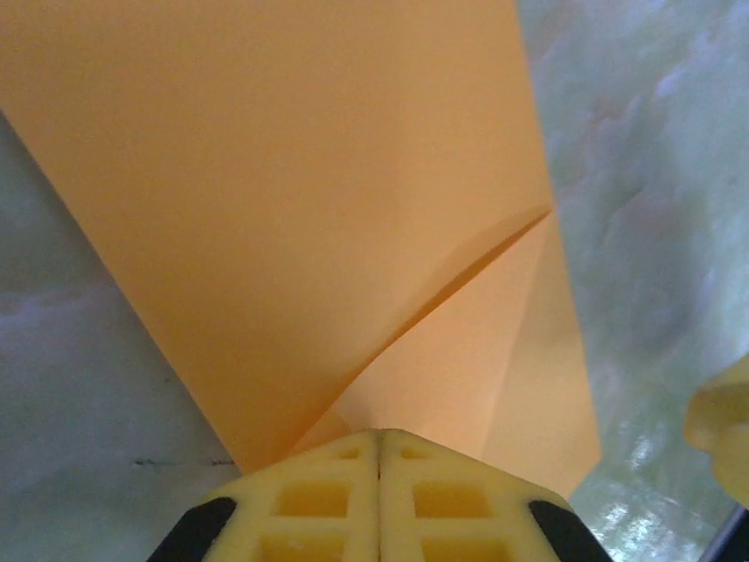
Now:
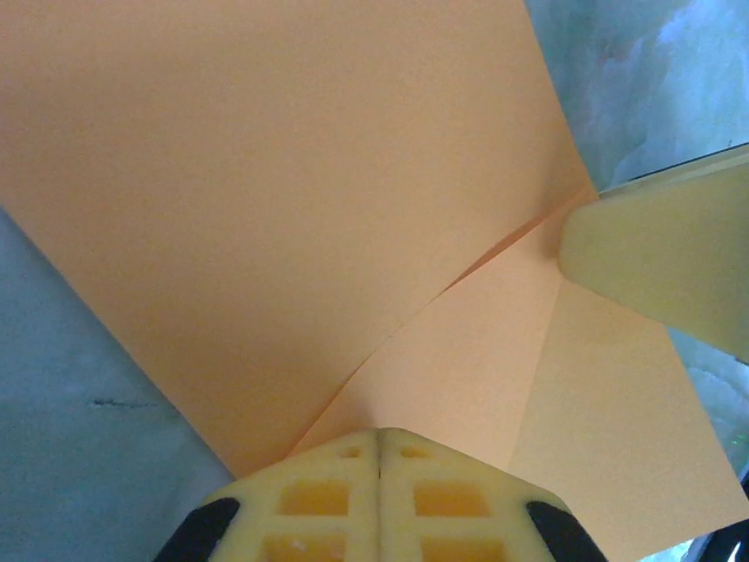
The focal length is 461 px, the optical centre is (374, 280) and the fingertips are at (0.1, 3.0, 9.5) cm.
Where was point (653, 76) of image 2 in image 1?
[651, 127]
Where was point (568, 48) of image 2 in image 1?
[564, 115]
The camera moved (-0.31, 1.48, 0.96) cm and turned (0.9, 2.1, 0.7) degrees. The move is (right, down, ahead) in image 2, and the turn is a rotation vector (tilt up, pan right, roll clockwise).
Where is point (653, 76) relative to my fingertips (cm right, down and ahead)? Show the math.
Same point in image 1: (651, 127)
Lens distortion: small
Without the rotation = (651, 127) rotated by (-0.9, -2.1, -0.7) degrees = (625, 135)
Shift in y = 135 - 76 = 59 px
Pixels from centre = 135 - 280 = -145 px
Depth = (focal length · move down - pixels from centre · move ahead) / shift = (461 · 1.48 - (-145) · 0.96) / 59 = (682.28 - (-139.2)) / 59 = 821.48 / 59 = 13.9 cm
Right of the camera = (x - centre x) · depth / focal length = (653 - 374) · 13.9 / 461 = 8.4 cm
Down from the camera = (y - centre y) · depth / focal length = (76 - 280) · 13.9 / 461 = -6.2 cm
From the fingertips = (right, down, depth) - fingertips = (8.4, -6.2, 13.9) - (0.1, 3.0, 9.5) = (8.3, -9.2, 4.4) cm
Between the fingers? no
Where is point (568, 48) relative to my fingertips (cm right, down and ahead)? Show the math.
Same point in image 1: (564, 115)
Lens distortion: small
Without the rotation = (564, 115) rotated by (-0.9, -2.1, -0.7) degrees = (542, 123)
Shift in y = 123 - 48 = 75 px
Pixels from centre = 123 - 280 = -157 px
Depth = (focal length · move down - pixels from centre · move ahead) / shift = (461 · 1.48 - (-157) · 0.96) / 75 = (682.28 - (-150.72)) / 75 = 833 / 75 = 11.1 cm
Right of the camera = (x - centre x) · depth / focal length = (568 - 374) · 11.1 / 461 = 4.7 cm
Down from the camera = (y - centre y) · depth / focal length = (48 - 280) · 11.1 / 461 = -5.6 cm
From the fingertips = (right, down, depth) - fingertips = (4.7, -5.6, 11.1) - (0.1, 3.0, 9.5) = (4.6, -8.6, 1.6) cm
Between the fingers? no
